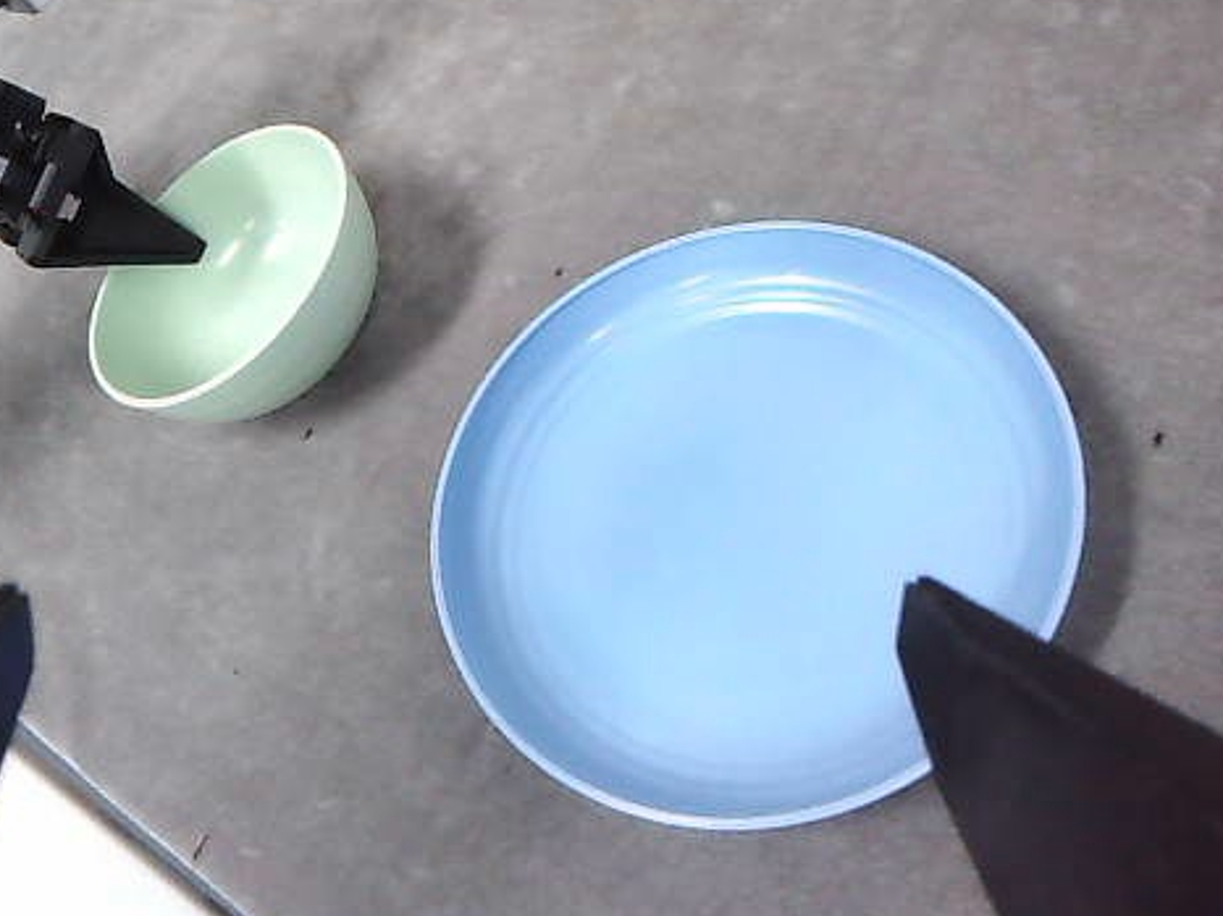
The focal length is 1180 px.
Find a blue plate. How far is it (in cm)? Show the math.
Location: (767, 423)
Edges: (536, 759), (970, 278)
Apparent size = sqrt((970 - 536)^2 + (759 - 278)^2) = 648 px
True size: about 19.3 cm
Depth = focal length * true size / apparent size = 1180 * 19.3 / 648 = 35.1 cm
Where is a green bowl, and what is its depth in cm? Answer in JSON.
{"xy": [224, 337], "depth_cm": 52.3}
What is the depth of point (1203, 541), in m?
0.320
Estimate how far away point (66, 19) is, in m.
0.749
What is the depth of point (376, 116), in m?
0.566
